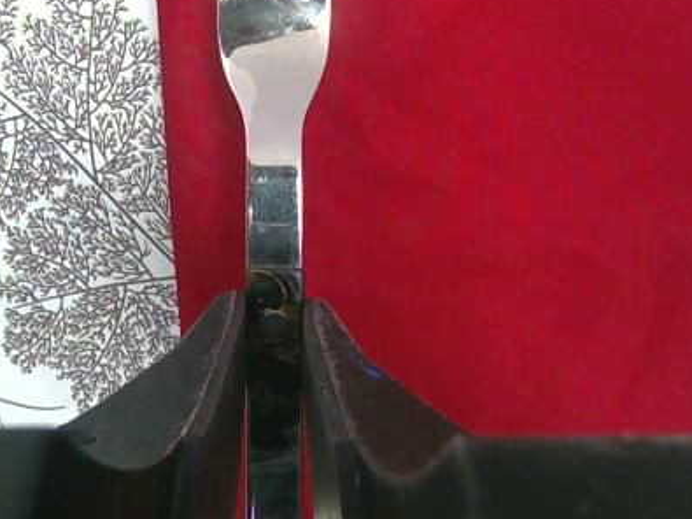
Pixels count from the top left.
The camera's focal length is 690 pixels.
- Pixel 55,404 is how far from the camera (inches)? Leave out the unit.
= 7.5
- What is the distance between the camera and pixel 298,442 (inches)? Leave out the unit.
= 5.7
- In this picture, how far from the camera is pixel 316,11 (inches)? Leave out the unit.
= 5.7
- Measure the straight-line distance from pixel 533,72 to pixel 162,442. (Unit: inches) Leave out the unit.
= 4.9
